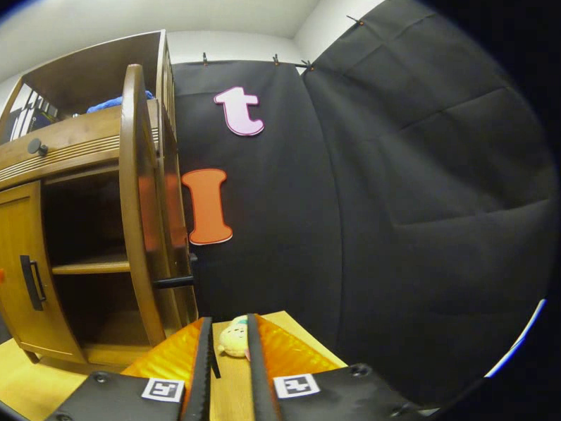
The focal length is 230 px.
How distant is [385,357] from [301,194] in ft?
2.764

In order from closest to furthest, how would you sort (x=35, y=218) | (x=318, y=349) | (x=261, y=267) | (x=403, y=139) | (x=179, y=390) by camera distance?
(x=179, y=390) < (x=35, y=218) < (x=318, y=349) < (x=403, y=139) < (x=261, y=267)

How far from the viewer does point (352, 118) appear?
887 millimetres

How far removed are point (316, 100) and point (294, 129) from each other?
0.275 m

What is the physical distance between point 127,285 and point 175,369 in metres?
0.787

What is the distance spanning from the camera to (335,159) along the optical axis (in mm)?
987

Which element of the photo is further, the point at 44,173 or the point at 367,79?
the point at 367,79

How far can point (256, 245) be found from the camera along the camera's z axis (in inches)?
34.58

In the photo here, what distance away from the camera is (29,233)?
0.252 meters

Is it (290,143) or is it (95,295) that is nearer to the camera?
(95,295)

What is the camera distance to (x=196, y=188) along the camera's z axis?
2.675 feet

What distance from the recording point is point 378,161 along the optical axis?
0.799 m

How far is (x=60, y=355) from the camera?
238mm

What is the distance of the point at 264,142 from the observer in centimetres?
92.5

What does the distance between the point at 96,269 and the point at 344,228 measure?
2.912 feet

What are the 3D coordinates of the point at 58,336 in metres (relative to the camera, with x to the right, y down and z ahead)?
(-0.492, 0.344, 0.249)

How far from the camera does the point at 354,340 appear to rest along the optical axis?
80.3cm

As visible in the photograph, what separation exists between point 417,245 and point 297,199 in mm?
515

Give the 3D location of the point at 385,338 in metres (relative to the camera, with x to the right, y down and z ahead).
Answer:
(0.445, 0.532, 0.680)

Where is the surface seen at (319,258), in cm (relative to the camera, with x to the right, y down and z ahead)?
(17.1, 22.3, 92.7)

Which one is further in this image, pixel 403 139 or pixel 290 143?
pixel 290 143

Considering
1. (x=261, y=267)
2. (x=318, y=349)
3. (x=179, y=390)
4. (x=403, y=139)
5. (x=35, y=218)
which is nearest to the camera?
(x=179, y=390)

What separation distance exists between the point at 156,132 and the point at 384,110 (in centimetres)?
80.2
